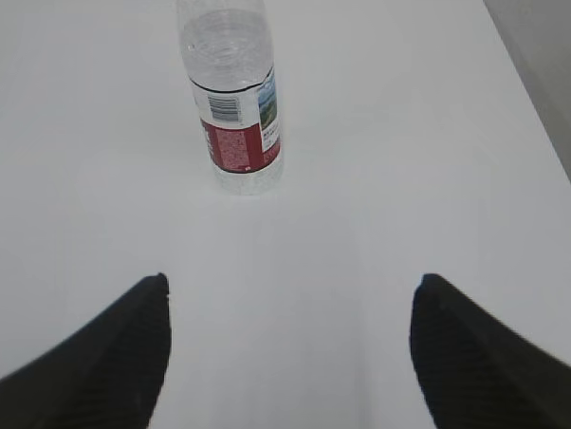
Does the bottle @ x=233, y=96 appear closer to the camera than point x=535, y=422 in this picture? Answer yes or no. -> no
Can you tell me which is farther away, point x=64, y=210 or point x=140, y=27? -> point x=140, y=27
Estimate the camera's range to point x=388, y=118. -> roughly 474 mm
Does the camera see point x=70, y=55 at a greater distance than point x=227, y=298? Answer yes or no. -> yes
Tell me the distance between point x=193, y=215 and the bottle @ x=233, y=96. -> roughly 131 mm
